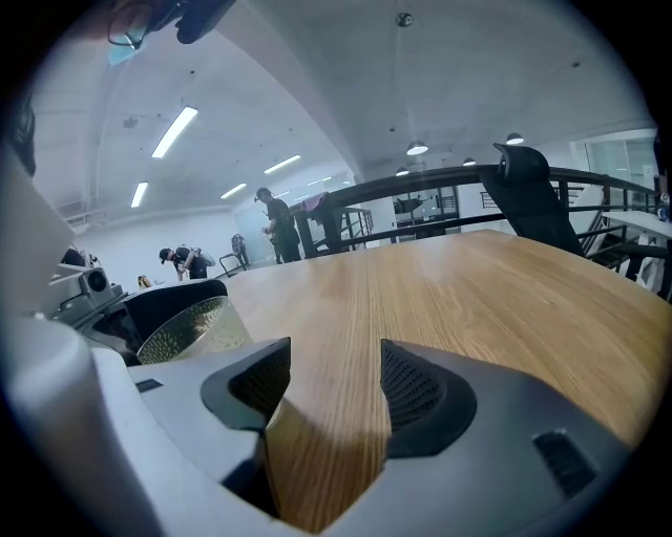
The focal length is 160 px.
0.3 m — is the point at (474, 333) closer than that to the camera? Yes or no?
Yes
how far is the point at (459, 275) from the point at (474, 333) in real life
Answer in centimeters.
15.2 cm
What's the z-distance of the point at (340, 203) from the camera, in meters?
0.707 m
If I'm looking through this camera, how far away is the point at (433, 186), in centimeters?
58.3 cm
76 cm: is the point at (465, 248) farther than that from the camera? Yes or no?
No
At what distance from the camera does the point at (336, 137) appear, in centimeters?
214.5 cm
